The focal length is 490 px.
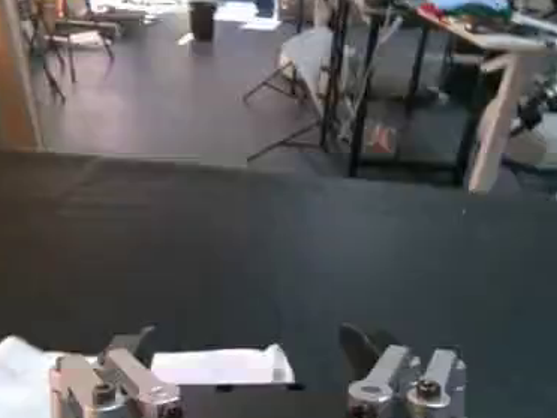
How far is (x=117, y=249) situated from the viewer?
44.1 centimetres

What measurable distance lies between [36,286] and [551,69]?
1530 millimetres

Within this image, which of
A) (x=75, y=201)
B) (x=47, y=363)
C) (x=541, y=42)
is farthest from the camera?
(x=541, y=42)

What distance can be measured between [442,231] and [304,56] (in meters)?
2.95

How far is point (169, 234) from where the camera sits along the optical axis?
47.2cm

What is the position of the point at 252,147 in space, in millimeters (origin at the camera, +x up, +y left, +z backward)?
(350, 158, -2813)

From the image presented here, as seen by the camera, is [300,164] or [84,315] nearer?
[84,315]

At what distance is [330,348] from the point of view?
0.36 metres

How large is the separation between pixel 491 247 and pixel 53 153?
53.0 centimetres

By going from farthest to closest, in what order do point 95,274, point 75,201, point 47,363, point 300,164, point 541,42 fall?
point 300,164
point 541,42
point 75,201
point 95,274
point 47,363

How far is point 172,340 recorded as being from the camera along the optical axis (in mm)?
351

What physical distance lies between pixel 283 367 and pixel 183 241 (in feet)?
0.58

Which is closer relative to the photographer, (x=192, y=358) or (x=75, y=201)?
(x=192, y=358)

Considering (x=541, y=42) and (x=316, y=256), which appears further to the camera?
(x=541, y=42)

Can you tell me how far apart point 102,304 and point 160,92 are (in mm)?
3372

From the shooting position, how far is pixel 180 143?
9.089 feet

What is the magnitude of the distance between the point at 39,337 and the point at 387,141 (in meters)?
2.60

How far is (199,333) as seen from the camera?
0.36 meters

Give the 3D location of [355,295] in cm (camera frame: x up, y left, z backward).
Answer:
(-7.3, -6.4, -42.1)

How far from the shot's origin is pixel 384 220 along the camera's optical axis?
0.54 m

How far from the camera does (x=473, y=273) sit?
0.47 m

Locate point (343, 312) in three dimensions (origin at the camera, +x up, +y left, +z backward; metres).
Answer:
(-0.083, -0.051, -0.399)

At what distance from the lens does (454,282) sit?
17.75 inches
